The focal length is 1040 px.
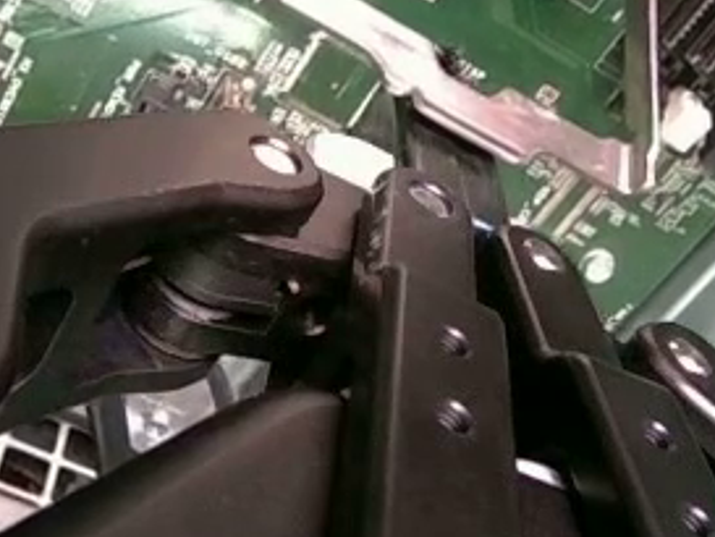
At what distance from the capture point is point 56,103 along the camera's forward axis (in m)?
0.201

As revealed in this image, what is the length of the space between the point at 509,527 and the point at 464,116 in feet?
0.282

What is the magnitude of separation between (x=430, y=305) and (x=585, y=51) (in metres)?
0.116

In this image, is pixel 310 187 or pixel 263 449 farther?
pixel 310 187

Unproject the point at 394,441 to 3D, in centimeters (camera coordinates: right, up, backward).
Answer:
(0.3, -1.3, -8.0)

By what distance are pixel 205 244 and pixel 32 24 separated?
10.4cm

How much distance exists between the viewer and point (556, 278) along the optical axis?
12.8cm

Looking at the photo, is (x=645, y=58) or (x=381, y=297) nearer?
(x=381, y=297)

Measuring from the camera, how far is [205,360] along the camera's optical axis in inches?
4.54

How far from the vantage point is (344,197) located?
0.129 metres

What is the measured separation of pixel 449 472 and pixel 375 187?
0.055 metres

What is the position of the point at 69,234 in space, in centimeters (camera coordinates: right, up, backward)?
(-2.5, 0.3, -9.0)

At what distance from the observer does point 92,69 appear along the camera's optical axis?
0.197 m

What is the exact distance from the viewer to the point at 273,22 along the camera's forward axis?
193mm

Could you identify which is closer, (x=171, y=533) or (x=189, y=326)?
(x=171, y=533)

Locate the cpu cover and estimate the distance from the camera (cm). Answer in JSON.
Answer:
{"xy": [472, 111], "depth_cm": 15.5}

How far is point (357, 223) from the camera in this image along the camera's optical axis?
0.125 meters

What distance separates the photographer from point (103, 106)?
202 mm
